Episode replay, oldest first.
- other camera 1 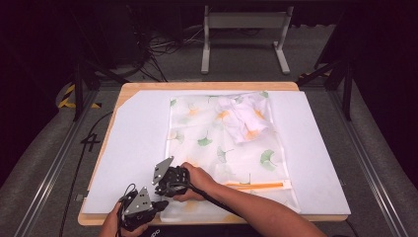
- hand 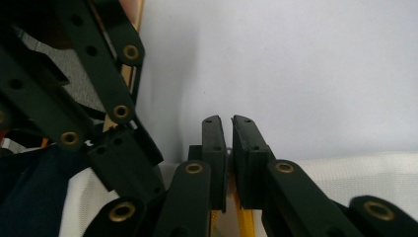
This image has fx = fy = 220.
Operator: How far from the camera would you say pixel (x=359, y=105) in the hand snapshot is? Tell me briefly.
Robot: 13.2 centimeters or so.
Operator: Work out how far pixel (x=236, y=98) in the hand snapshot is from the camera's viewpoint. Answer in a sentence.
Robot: The depth is 13.4 centimeters.
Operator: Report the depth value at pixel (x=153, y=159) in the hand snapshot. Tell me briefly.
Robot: 9.5 centimeters or so.
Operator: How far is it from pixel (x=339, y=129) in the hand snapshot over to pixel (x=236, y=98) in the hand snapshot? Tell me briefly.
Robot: Estimated: 6.3 centimeters.
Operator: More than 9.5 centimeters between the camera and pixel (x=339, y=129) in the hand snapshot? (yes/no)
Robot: Yes
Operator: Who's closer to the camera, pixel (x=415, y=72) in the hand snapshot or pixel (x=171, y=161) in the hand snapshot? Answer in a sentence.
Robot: Pixel (x=171, y=161) in the hand snapshot is nearer.
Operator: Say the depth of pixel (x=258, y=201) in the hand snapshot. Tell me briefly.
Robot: 7.0 centimeters from the camera.
